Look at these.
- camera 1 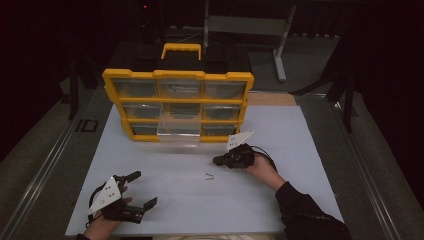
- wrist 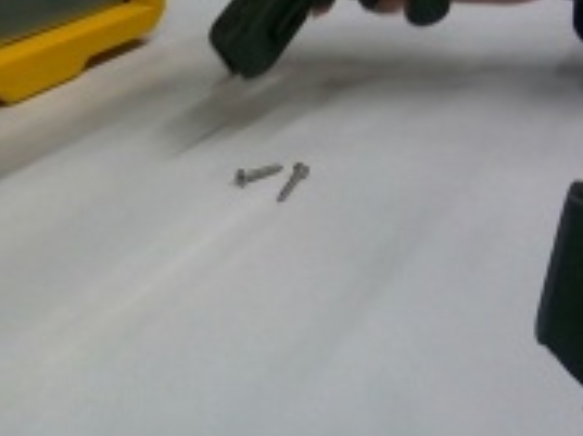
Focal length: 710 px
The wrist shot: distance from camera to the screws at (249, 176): 11.7 inches
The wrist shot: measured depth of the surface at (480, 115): 15.0 inches
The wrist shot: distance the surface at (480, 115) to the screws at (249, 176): 5.6 inches
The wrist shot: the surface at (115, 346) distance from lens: 8.1 inches
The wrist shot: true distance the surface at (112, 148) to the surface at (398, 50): 8.4 inches
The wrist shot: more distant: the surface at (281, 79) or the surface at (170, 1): the surface at (170, 1)
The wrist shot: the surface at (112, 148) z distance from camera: 12.0 inches
